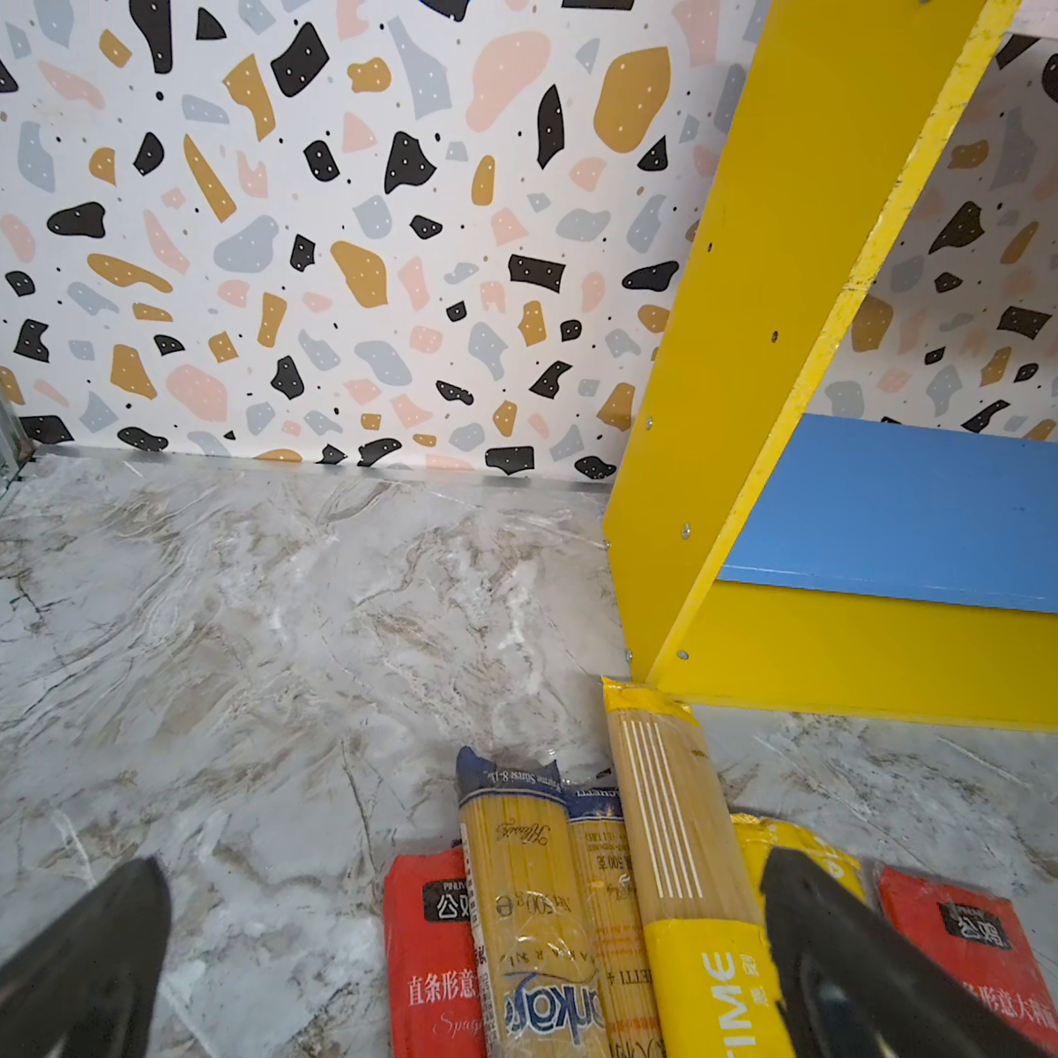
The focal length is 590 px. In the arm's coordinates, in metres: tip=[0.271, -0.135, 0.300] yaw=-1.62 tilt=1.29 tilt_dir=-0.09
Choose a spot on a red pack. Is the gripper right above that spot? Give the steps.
Red pack: pixel (430, 942)
Spot straight below the gripper: below the image
Offset right in the image ~ 0.015 m
Offset up in the image ~ 0.070 m
Image right, in the arm's axes = (cos(yaw), sin(yaw)) = (cos(-1.62), sin(-1.62)) = (-0.049, -0.999)
Image up, in the arm's axes = (-sin(yaw), cos(yaw)) = (0.999, -0.049)
Move = offset right * image right + offset up * image up = 0.015 * (-0.049, -0.999) + 0.070 * (0.999, -0.049) = (0.069, -0.018) m
Target = tip + move = (0.271, -0.135) + (0.069, -0.018) = (0.340, -0.153) m
Length of the move = sqrt(0.069**2 + (-0.018)**2) = 0.071 m
Lined up (within 0.02 m)? 0.071 >= 0.02, so no
